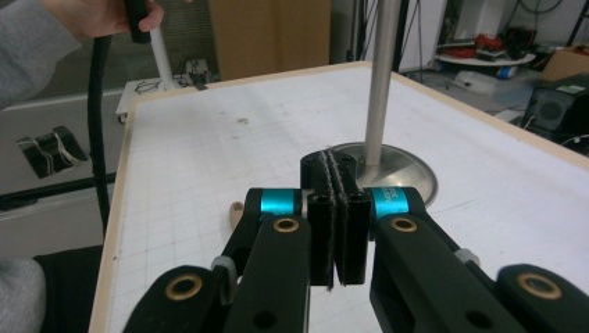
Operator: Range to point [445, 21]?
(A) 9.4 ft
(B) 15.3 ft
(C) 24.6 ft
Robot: A
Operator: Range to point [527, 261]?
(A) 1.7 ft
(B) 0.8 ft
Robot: B
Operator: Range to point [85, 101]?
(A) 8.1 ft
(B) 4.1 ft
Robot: A
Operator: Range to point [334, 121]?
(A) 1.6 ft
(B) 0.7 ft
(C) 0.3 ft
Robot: A
